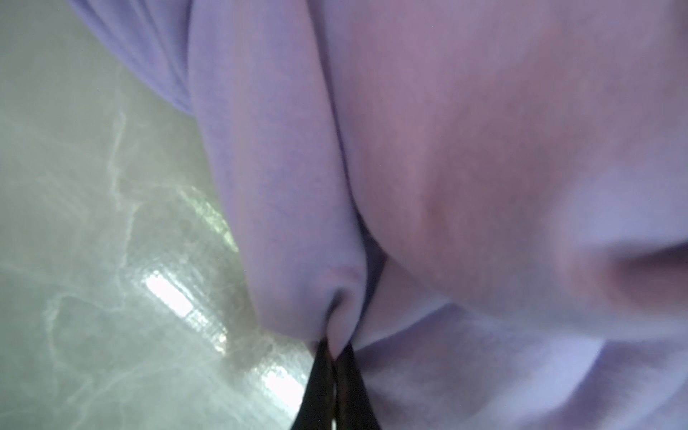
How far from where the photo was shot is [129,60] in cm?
7.6

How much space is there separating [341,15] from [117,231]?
0.329 ft

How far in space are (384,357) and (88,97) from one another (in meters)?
0.13

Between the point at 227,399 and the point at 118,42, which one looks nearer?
the point at 118,42

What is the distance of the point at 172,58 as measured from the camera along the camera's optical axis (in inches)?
2.92

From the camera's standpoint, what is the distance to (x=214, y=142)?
0.08 metres

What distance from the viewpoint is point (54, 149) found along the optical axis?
0.08 m

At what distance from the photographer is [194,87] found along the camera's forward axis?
0.07 m

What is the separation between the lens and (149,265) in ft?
0.29

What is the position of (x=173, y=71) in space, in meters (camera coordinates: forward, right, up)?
(0.076, -0.052, 0.041)

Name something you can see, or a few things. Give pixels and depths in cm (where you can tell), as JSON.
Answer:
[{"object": "marble floor", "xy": [94, 223], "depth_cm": 8.3}, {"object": "cloth", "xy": [447, 149]}]

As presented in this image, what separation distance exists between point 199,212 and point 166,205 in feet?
0.04

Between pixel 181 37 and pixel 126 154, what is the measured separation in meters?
0.04

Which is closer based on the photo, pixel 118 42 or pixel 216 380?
pixel 118 42

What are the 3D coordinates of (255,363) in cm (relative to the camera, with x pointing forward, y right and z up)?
(9.8, -3.3, -5.8)

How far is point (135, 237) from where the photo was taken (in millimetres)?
85

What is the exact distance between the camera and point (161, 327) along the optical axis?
9.0 centimetres
